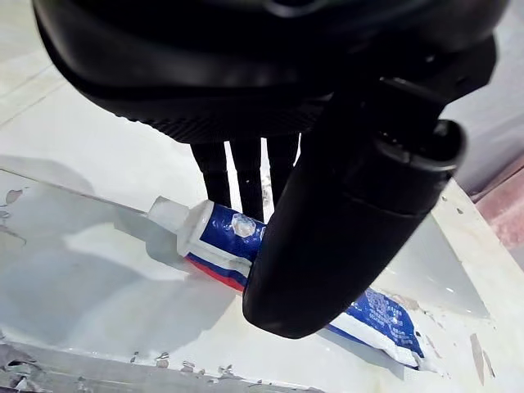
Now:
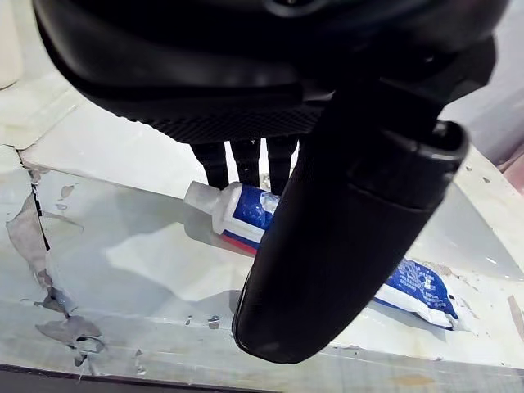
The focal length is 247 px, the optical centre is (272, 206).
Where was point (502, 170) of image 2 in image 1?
[474, 201]
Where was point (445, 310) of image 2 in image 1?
[412, 348]
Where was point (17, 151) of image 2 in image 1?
out of view
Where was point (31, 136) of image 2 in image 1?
out of view
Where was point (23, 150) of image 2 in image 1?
out of view
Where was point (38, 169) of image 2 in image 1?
out of view
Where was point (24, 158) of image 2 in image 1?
out of view
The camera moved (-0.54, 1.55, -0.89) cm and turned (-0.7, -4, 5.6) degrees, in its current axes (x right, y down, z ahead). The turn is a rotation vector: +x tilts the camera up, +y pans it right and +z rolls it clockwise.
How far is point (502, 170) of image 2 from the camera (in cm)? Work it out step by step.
Same point in image 1: (474, 201)
Lens distortion: small
With the camera's turn undone = (474, 201) rotated by (0.7, 4, -5.6) degrees = (503, 176)
Disparity in y = 176 - 170 = 6 px, too small to triangulate
Estimated depth: about 62.5 cm
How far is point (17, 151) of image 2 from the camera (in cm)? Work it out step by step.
Same point in image 1: out of view, so can't triangulate
Estimated depth: about 16.9 cm
